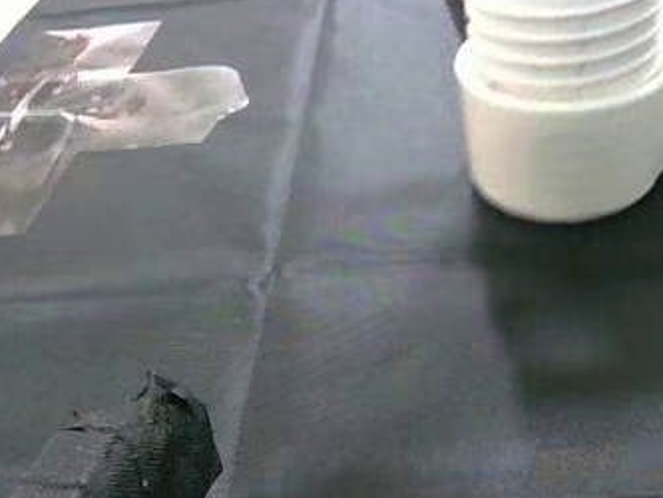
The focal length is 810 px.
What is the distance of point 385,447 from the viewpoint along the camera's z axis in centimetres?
18.2

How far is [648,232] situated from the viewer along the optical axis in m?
0.22

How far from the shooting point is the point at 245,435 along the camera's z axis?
193 mm

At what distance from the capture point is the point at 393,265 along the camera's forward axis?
9.06 inches

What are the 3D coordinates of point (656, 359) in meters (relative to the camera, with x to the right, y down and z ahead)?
(0.077, 0.026, 0.183)

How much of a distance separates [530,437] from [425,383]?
0.03 m

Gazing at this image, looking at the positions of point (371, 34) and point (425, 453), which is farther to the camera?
point (371, 34)

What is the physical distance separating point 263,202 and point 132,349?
0.227 feet

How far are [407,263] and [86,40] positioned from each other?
0.24 m

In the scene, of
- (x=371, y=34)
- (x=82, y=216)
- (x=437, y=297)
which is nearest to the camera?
(x=437, y=297)

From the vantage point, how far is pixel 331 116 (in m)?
0.30

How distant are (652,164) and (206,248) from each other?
135 millimetres

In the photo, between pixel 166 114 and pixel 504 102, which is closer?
pixel 504 102

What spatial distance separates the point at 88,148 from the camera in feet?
1.04

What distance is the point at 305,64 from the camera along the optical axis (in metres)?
0.34

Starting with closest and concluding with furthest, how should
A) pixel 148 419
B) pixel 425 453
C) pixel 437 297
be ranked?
pixel 148 419, pixel 425 453, pixel 437 297

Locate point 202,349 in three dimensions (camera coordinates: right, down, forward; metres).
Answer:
(-0.034, 0.027, 0.219)

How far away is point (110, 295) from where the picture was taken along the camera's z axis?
24.5cm

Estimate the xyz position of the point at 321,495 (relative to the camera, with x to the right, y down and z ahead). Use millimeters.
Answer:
(-2, 55, 176)

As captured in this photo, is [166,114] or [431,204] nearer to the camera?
[431,204]

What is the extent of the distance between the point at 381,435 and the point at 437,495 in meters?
0.02

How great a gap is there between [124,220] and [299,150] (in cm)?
6.4

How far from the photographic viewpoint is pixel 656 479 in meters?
0.16
